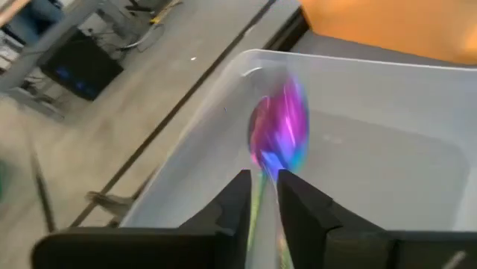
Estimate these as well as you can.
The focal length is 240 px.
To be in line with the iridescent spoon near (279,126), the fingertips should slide 0.6 inches right.
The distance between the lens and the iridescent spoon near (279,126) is 6.6 inches.
